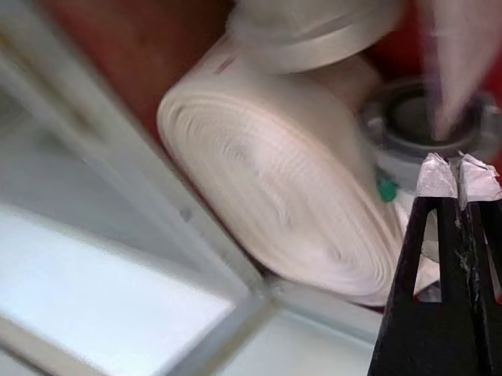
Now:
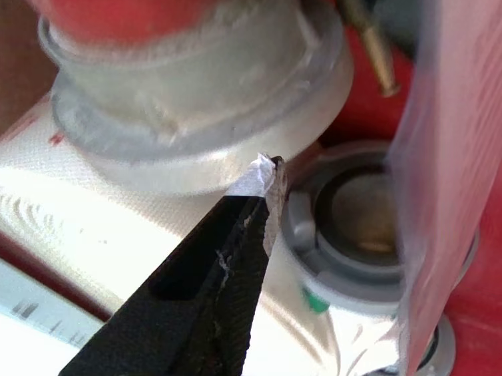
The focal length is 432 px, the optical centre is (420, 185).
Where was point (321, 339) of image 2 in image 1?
[391, 228]
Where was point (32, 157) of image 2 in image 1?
[211, 74]
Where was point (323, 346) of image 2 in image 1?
[393, 236]
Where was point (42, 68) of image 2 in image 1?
[202, 40]
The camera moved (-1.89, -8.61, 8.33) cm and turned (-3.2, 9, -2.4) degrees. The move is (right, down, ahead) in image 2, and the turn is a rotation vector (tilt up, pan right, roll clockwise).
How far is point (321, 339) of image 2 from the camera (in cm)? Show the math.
Same point in image 1: (391, 228)
Lens distortion: small
Without the rotation = (391, 228) rotated by (3.2, -9, 2.4) degrees = (320, 202)
Disparity in y = 202 - 339 = -137 px
Pixels from centre = 202 - 185 = 17 px
Depth = (focal length * move down - pixels from centre * move ahead) / disparity = (432 * (-8.61) - 17 * 8.33) / (-137) = (-3719.52 - 141.61) / (-137) = -3861.13 / (-137) = 28.2 cm
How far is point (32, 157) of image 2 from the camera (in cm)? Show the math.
Same point in image 1: (211, 74)
Lens distortion: too large to triangulate
Depth ~ 17.9 cm
